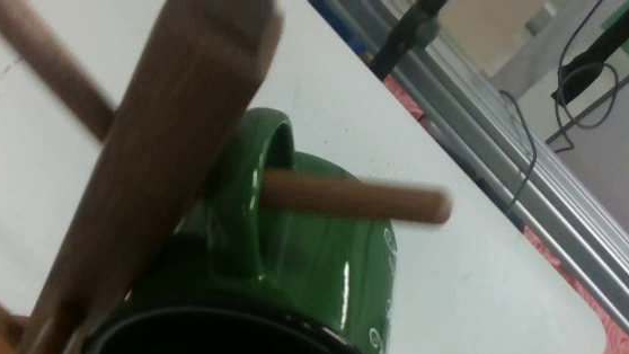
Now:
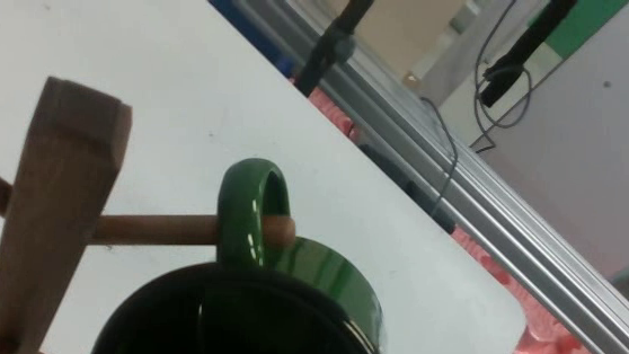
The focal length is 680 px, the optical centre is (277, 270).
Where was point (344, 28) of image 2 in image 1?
[427, 10]
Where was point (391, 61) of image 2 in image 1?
[471, 50]
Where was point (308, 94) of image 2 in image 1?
[382, 78]
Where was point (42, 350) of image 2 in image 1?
hidden
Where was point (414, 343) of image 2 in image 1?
out of view
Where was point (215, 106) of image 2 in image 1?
[287, 86]
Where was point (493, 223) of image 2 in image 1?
[569, 231]
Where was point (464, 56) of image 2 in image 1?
[549, 49]
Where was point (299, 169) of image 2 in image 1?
[371, 159]
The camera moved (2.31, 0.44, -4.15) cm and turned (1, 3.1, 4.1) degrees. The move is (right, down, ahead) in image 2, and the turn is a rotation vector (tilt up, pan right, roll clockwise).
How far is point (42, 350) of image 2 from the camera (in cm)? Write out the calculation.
Match in image 1: hidden, so can't triangulate
Estimated depth ≈ 46.5 cm
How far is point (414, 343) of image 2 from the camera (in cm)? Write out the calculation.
Match in image 1: out of view, so can't triangulate
Estimated depth ≈ 61.9 cm
